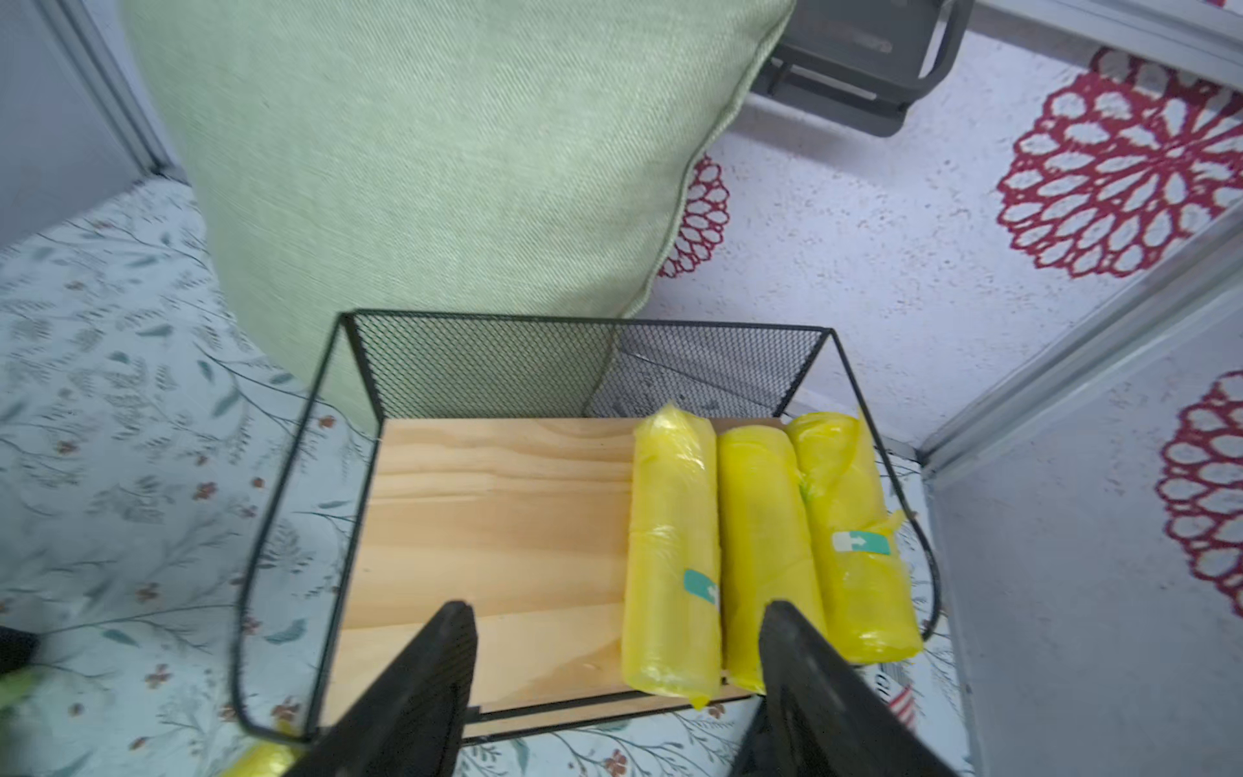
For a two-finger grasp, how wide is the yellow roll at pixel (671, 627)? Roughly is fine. 47 millimeters
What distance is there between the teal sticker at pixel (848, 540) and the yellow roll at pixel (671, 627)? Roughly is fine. 112 millimeters
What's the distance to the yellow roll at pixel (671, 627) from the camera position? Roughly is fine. 195 millimeters
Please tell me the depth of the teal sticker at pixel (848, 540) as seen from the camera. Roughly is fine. 236 millimeters
